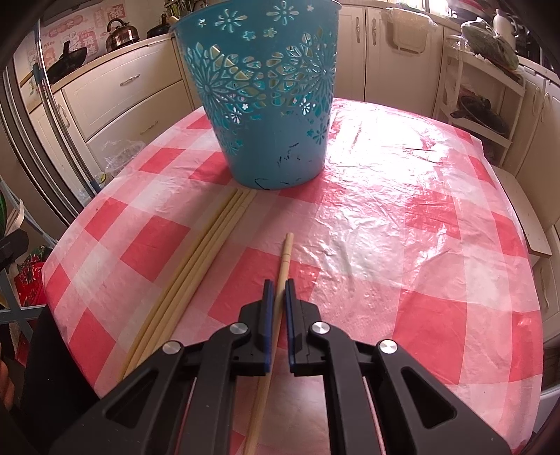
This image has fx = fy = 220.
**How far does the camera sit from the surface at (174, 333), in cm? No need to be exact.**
12 cm

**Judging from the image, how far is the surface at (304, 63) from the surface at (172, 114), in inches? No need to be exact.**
55 in

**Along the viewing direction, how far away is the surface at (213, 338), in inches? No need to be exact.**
3 in

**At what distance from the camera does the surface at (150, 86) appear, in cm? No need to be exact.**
86 cm

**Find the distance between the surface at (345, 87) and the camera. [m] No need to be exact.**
0.86 m

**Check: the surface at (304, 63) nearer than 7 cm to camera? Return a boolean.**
false

